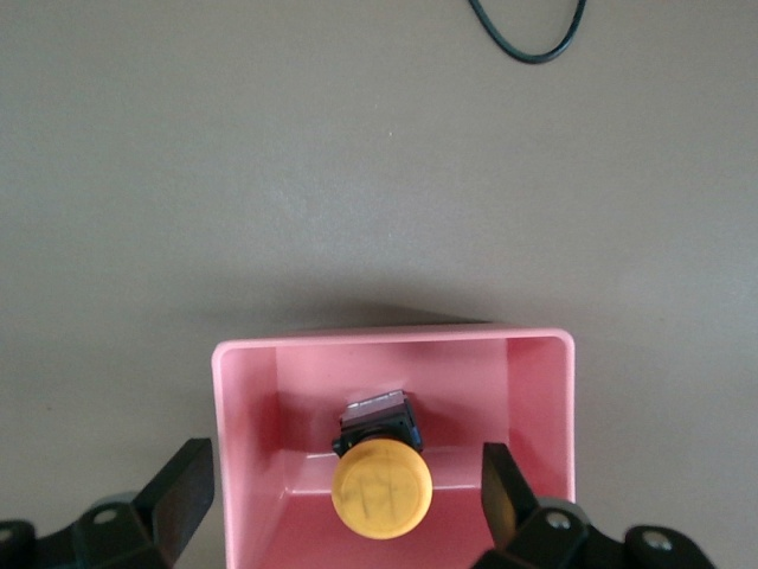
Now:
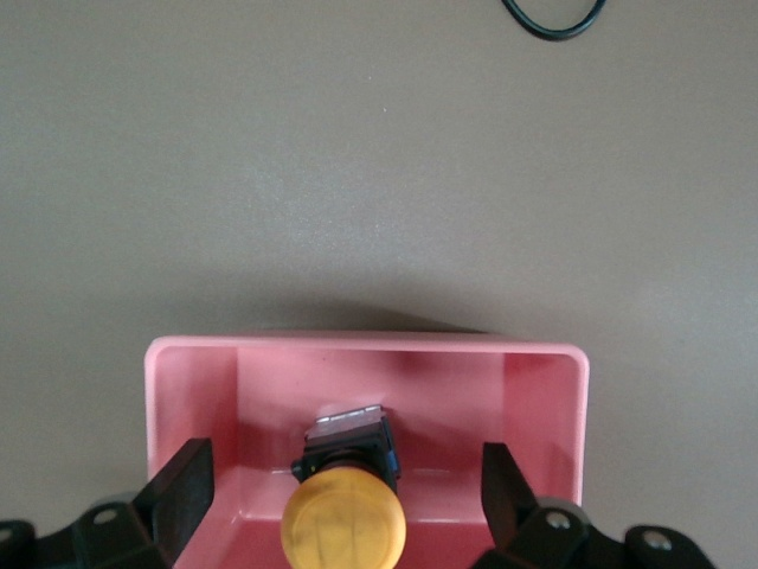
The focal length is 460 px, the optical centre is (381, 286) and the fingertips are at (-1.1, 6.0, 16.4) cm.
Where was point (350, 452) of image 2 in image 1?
[380, 428]
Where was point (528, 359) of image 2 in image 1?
[526, 343]
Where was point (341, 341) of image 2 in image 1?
[364, 337]
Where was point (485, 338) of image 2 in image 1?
[488, 326]
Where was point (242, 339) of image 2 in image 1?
[280, 340]
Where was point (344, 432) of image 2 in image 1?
[372, 413]
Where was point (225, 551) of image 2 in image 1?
[278, 520]
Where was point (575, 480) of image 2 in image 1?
[568, 447]
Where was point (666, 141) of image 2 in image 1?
[638, 146]
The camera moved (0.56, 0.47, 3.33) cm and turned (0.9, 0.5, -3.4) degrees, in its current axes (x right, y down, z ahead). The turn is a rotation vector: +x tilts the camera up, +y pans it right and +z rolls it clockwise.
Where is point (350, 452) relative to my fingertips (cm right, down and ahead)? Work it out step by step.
Match in image 1: (380, 428)
Lens distortion: small
With the camera's turn undone = (380, 428) rotated by (-0.9, -0.5, 3.4) degrees = (367, 436)
Parallax in x = 367 - 350 = 17 px
Pixels from centre = 367 - 381 = -14 px
Depth = (focal length · move right - pixels from centre · move ahead) / parallax = (460 · 0.56 - (-14) · 3.33) / 17 = (257.6 - (-46.62)) / 17 = 304.22 / 17 = 17.9 cm
Right of the camera = (x - centre x) · depth / focal length = (350 - 381) · 17.9 / 460 = -1.2 cm
Down from the camera = (y - centre y) · depth / focal length = (452 - 286) · 17.9 / 460 = 6.5 cm
From the fingertips = (right, down, depth) - fingertips = (-1.2, 6.5, 17.9) - (-1.1, 6.0, 16.4) = (-0.1, 0.5, 1.5) cm
If I closed now, would that point be between the fingertips? maybe
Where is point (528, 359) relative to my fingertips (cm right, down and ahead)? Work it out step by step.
Match in image 1: (526, 343)
Lens distortion: small
With the camera's turn undone = (526, 343) rotated by (-0.9, -0.5, 3.4) degrees = (518, 359)
Parallax in x = 518 - 528 = -10 px
Pixels from centre = 518 - 381 = 137 px
Depth = (focal length · move right - pixels from centre · move ahead) / parallax = (460 · 0.56 - 137 · 3.33) / (-10) = (257.6 - 456.21) / (-10) = -198.61 / (-10) = 19.9 cm
Right of the camera = (x - centre x) · depth / focal length = (528 - 381) · 19.9 / 460 = 6.4 cm
Down from the camera = (y - centre y) · depth / focal length = (359 - 286) · 19.9 / 460 = 3.2 cm
From the fingertips = (right, down, depth) - fingertips = (6.4, 3.2, 19.9) - (-1.1, 6.0, 16.4) = (7.5, -2.8, 3.5) cm
If I closed now, would that point be between the fingertips? no
